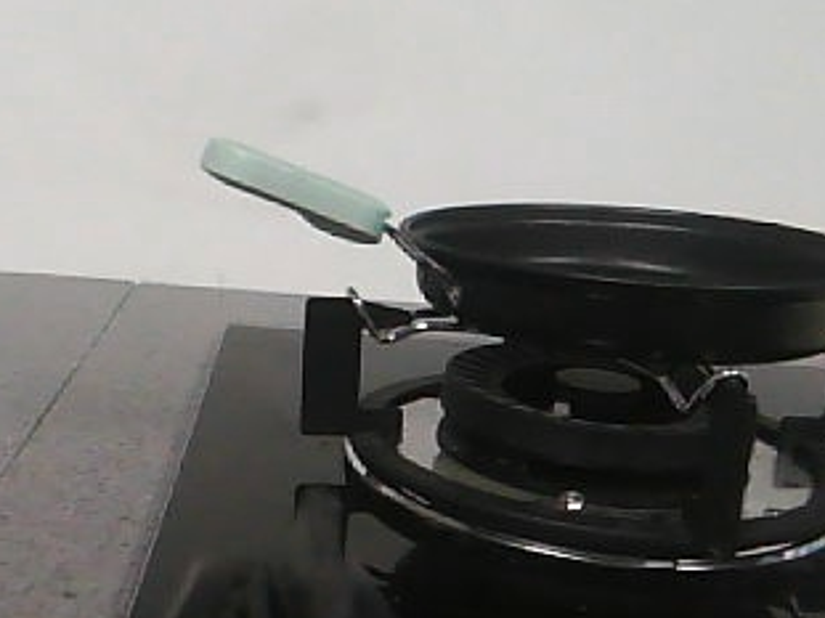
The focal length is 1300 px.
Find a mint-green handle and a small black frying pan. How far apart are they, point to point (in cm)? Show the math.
Mint-green handle: pixel (327, 202), depth ≈ 37.3 cm
Small black frying pan: pixel (741, 314), depth ≈ 37.8 cm
Difference across the image ≈ 12.4 cm
Depth difference = 37.8 - 37.3 = 0.5 cm
Distance = √(difference across the image² + depth difference²) = √(12.4² + 0.5²) = 12.4 cm
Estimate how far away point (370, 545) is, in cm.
41.0
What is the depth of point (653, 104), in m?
0.718
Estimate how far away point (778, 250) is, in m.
0.486
